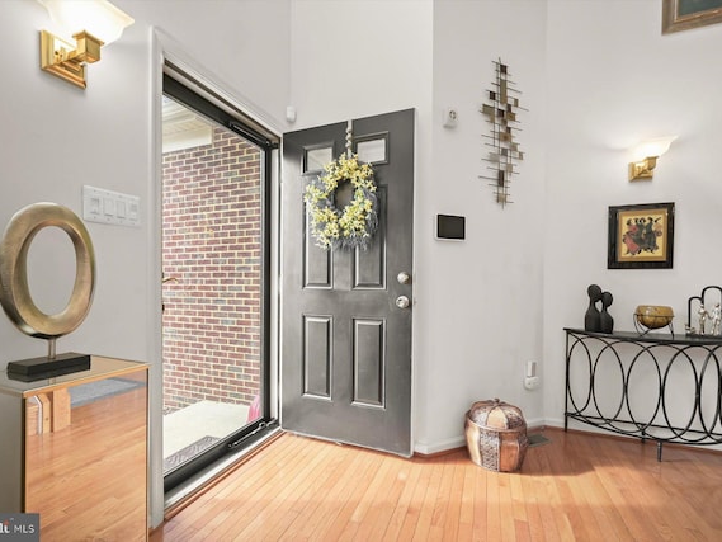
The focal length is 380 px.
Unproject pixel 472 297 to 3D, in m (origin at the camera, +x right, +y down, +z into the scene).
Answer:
(0.75, 0.18, 2.55)

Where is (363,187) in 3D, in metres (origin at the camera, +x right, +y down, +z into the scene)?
(0.02, -0.51, 2.32)

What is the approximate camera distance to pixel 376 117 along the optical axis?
236 cm

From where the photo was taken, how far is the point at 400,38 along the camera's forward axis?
2402 mm

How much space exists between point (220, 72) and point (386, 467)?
2.36 m

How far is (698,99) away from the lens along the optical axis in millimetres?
2562

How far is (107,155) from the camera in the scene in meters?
1.40

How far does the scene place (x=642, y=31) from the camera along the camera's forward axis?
270cm

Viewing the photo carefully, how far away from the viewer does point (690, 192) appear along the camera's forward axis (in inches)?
101

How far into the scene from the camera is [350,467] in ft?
7.11

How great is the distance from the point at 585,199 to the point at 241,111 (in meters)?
2.50

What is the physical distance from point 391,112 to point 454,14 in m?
0.78

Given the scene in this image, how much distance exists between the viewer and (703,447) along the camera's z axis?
8.14ft

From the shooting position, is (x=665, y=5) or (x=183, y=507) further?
(x=665, y=5)

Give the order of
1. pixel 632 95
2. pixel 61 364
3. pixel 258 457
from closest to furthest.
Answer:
pixel 61 364 → pixel 258 457 → pixel 632 95

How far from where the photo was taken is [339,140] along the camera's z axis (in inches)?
96.5

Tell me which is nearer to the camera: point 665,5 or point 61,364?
point 61,364

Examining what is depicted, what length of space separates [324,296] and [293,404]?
0.78 m

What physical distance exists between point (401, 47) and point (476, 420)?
7.75ft

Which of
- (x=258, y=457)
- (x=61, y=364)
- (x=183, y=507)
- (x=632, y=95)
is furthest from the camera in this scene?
(x=632, y=95)

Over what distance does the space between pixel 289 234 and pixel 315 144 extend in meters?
0.63

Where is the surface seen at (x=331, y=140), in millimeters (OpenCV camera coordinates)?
(-191, -858, 2473)

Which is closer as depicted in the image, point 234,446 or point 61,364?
point 61,364
